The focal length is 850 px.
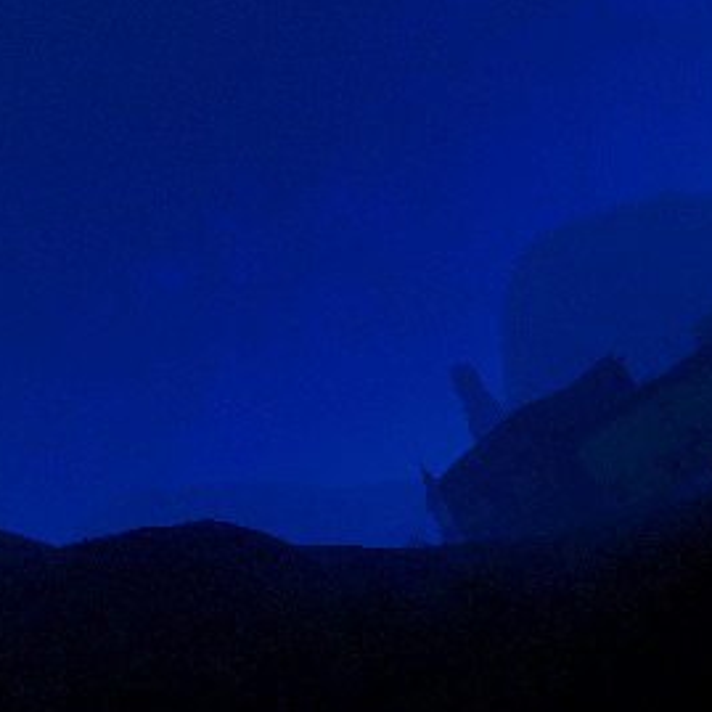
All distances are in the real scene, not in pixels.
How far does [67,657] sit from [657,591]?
619 inches

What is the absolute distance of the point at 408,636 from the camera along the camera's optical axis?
20.6 meters

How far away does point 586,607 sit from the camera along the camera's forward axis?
2185 cm

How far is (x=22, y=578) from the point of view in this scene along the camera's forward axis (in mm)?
30381

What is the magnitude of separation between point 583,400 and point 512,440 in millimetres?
6776

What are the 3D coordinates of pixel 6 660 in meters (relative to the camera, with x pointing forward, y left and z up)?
(23.71, 9.64, -8.47)

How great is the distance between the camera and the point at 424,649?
19.5 meters

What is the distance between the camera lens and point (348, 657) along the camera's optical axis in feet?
65.8

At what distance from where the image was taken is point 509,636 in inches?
810

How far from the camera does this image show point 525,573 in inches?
1370

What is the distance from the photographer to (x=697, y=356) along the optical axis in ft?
202

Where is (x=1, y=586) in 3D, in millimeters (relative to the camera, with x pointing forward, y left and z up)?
(29872, 12273, -8050)

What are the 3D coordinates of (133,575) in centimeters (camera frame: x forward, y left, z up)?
(2869, 744, -744)

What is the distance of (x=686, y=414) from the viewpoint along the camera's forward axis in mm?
53290
